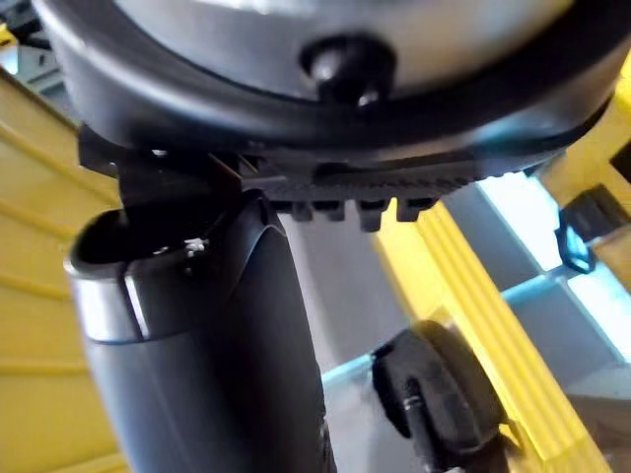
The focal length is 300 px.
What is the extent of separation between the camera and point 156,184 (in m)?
0.063

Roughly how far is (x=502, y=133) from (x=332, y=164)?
0.035 metres

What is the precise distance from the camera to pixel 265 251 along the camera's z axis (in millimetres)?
67

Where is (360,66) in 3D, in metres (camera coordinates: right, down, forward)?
(0.006, -0.028, 0.049)

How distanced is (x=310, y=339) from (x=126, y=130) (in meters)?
0.068

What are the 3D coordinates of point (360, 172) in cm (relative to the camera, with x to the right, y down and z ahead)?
(0.9, -1.7, 7.3)

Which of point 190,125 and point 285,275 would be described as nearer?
point 190,125

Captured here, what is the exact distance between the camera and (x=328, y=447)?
0.103m

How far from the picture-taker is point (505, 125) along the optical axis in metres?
0.056

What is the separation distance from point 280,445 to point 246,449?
0.011 m

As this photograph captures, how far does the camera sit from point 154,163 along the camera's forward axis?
0.062 meters

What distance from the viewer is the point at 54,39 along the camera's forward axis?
48 millimetres

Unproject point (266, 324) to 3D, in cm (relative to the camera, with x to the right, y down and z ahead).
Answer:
(-1.2, 1.8, 6.4)

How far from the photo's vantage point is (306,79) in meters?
0.050

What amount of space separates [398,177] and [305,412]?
65mm

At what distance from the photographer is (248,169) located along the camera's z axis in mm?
71

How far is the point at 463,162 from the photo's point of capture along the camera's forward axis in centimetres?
6.6

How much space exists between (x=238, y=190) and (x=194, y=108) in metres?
0.023

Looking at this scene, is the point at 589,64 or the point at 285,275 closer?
the point at 589,64
